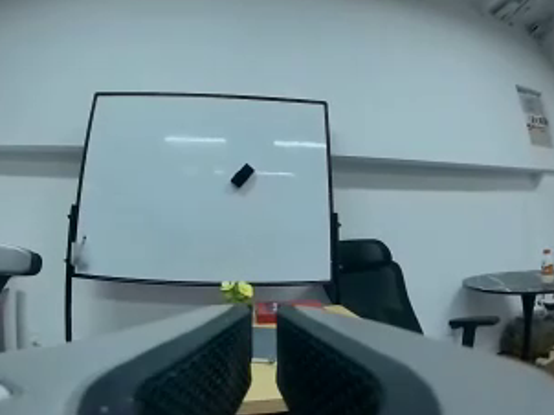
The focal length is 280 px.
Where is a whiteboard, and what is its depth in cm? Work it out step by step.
Position in the image: (210, 188)
Endpoints: (201, 96), (201, 283)
Span in the image = 283 − 96 = 187 px
Actual span ≈ 88.3 cm
Depth = focal length × actual span ÷ span in the image = 280 × 88.3 ÷ 187 = 132.2 cm
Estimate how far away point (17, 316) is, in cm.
120.5
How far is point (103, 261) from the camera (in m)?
1.110
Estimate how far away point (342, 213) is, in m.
1.592
